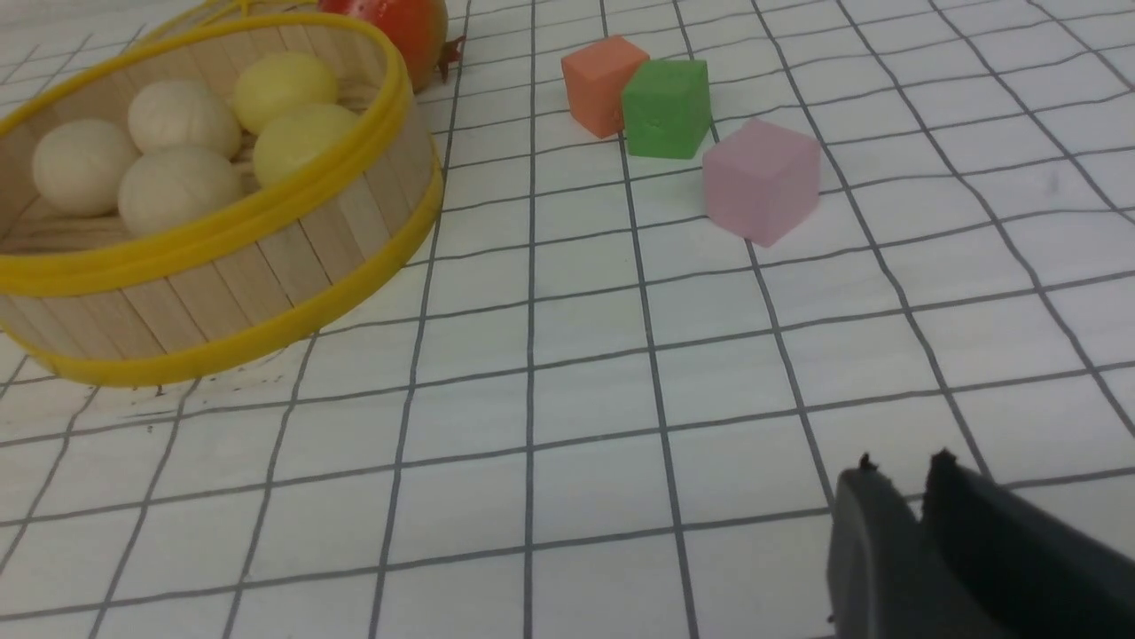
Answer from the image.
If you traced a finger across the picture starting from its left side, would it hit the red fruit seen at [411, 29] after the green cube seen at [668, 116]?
no
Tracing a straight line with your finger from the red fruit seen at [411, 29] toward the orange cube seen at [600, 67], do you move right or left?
right
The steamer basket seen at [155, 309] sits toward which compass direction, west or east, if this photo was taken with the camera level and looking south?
east
